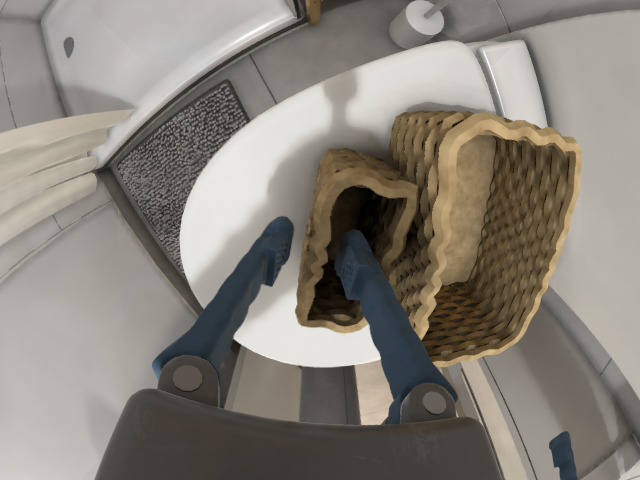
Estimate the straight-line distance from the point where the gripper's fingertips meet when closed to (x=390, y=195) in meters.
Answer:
0.064

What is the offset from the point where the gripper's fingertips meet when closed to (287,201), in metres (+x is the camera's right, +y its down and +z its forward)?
(-0.028, -0.040, 0.065)

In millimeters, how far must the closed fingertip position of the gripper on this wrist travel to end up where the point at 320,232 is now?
30

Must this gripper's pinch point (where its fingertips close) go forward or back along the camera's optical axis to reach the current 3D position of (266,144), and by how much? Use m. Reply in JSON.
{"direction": "forward", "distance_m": 0.040}

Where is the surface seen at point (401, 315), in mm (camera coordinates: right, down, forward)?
(37, 34, 109)

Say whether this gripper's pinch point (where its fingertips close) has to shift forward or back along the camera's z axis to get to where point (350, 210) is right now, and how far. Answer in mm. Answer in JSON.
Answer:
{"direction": "forward", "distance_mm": 66}

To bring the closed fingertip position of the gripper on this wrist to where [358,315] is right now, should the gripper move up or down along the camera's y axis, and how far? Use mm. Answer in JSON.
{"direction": "down", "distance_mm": 55}

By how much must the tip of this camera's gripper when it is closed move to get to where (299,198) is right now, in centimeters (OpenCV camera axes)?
(-1.6, -4.3, 6.3)

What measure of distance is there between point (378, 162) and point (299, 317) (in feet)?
0.410

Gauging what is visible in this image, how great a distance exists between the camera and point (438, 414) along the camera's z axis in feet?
0.203

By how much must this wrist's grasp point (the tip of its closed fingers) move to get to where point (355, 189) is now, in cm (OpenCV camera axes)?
(3.6, -5.0, 5.6)

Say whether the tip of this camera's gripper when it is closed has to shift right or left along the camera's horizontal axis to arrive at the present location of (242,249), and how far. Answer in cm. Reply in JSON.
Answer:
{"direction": "left", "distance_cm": 7.9}

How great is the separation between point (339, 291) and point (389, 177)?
0.118 m

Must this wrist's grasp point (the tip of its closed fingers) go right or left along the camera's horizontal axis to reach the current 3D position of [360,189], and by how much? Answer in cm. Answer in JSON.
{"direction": "right", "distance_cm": 4.1}

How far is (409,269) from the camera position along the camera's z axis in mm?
188

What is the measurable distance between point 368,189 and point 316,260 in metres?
0.107

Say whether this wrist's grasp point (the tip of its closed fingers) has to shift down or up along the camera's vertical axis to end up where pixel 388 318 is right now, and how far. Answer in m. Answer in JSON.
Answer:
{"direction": "down", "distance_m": 0.032}

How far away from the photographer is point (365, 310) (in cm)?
13.3

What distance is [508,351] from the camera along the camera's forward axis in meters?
0.487

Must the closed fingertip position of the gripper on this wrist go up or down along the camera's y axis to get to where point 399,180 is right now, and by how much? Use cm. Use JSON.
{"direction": "up", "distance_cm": 3.7}
